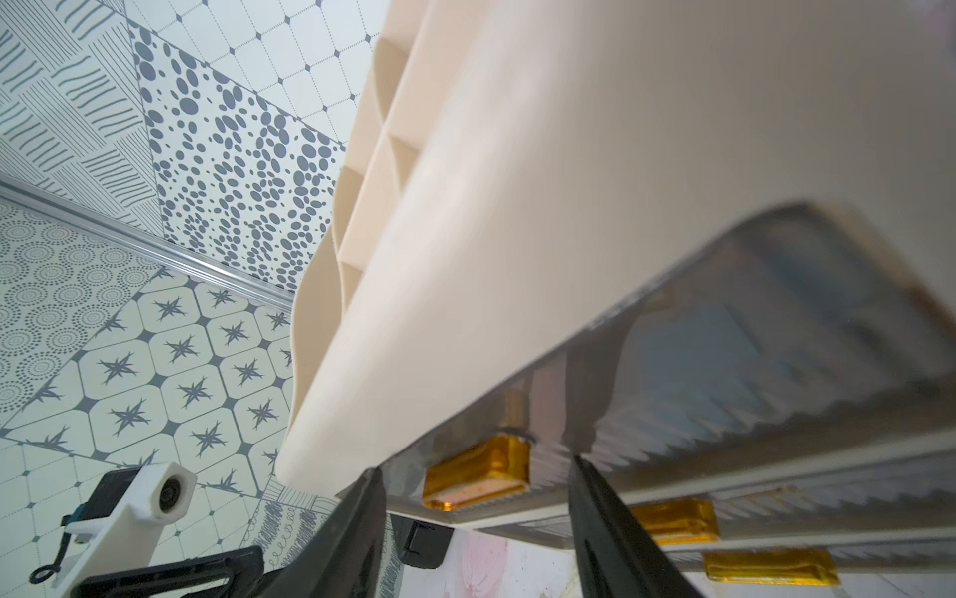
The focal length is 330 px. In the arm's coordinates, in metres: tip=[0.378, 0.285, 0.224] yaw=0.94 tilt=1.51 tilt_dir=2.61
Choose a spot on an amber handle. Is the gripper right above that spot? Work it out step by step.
Amber handle: pixel (479, 474)
Where the gripper would land: (475, 483)
Gap right in the picture ≈ 0.010 m
Gap up in the picture ≈ -0.004 m
Picture right, in the arm's axes = (cos(yaw), sin(yaw)) = (cos(0.94), sin(0.94)) = (0.590, 0.808)
Picture up, in the arm's axes = (-sin(yaw), cos(yaw)) = (-0.808, 0.590)
Move = gap right × picture right + gap up × picture up = 0.010 × (0.590, 0.808) + (-0.004) × (-0.808, 0.590) = (0.009, 0.006) m
Target = tip + move = (0.378, 0.285) + (0.009, 0.006) = (0.387, 0.291) m
Distance to move = √(0.009² + 0.006²) = 0.011 m
Lined up (within 0.02 m)? 0.011 < 0.02, so yes
